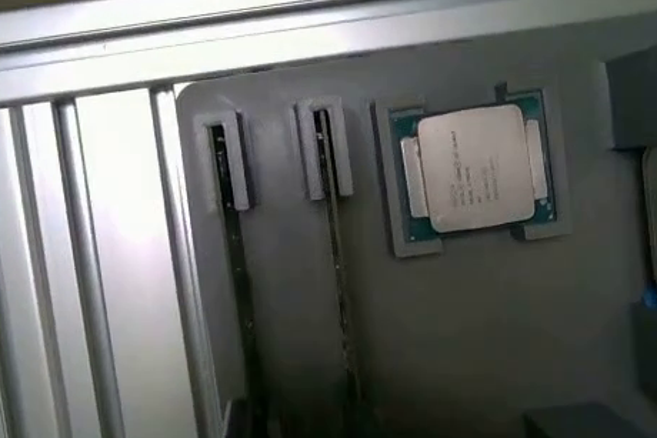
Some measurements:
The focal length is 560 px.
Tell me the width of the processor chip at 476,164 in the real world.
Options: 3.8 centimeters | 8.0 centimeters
3.8 centimeters
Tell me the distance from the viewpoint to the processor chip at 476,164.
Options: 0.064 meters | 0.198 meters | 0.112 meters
0.198 meters
